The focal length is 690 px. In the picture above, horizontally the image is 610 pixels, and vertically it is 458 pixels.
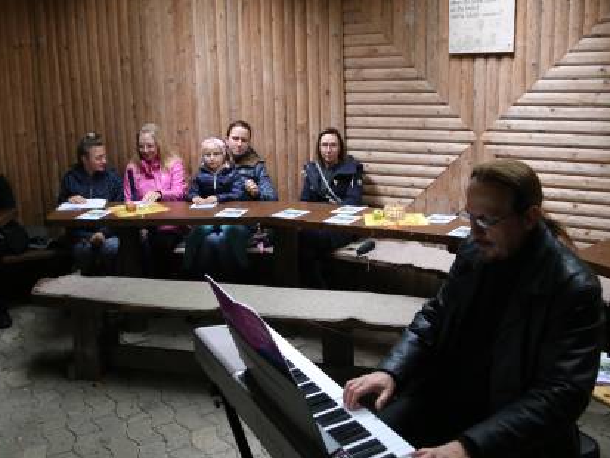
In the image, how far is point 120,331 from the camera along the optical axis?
19.2ft

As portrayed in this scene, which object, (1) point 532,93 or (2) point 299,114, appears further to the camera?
(2) point 299,114

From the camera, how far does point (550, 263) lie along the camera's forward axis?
90.2 inches

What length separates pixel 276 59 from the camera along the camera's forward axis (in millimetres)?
6809

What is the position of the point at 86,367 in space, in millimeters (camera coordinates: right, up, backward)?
(-1555, -982, -4922)

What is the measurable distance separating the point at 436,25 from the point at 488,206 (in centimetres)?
419

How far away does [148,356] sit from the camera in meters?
4.91

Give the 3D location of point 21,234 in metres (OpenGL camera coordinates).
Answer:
(-2.61, -0.05, -6.32)

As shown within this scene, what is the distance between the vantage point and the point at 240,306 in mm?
1991

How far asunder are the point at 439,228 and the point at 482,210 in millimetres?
2656

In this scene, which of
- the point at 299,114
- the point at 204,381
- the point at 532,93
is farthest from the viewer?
the point at 299,114

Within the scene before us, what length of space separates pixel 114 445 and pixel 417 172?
3707mm

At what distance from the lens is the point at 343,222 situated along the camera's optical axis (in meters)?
5.23

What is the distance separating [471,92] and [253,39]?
222 cm

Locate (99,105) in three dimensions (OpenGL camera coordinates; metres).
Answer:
(-2.16, 1.30, -7.21)

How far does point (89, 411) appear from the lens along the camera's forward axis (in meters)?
4.50

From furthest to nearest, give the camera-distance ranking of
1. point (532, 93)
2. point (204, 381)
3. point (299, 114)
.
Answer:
point (299, 114) > point (532, 93) > point (204, 381)

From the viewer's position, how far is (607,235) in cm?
562

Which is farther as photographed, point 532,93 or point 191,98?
point 191,98

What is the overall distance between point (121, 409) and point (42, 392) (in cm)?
69

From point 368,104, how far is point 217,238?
1.95 meters

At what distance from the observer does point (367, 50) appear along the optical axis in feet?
21.3
